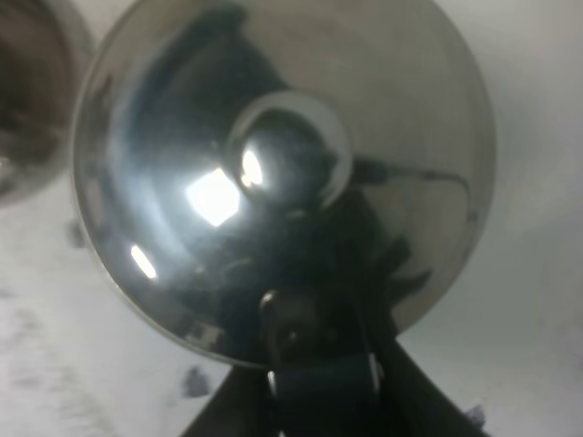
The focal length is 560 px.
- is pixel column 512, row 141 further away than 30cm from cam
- No
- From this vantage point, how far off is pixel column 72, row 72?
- Estimated at 20.8cm.
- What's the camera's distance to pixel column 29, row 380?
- It's roughly 21.0cm from the lens.
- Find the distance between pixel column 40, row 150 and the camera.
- Its depth is about 21.0cm.
